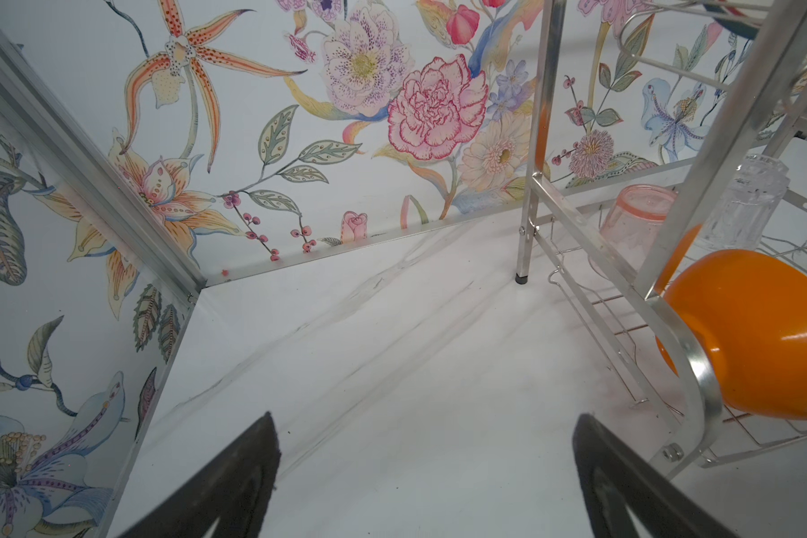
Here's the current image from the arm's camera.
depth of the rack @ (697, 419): 17.1 centimetres.
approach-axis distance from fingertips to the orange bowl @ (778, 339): 8.2 centimetres.
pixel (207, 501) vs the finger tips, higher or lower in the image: Lower.
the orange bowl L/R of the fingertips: Right.
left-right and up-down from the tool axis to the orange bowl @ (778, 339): Right: 21.9 centimetres, then down: 3.6 centimetres.
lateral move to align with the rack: Right: 15.5 centimetres.
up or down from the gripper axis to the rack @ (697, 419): Down.
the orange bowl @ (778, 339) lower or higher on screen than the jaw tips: Higher.
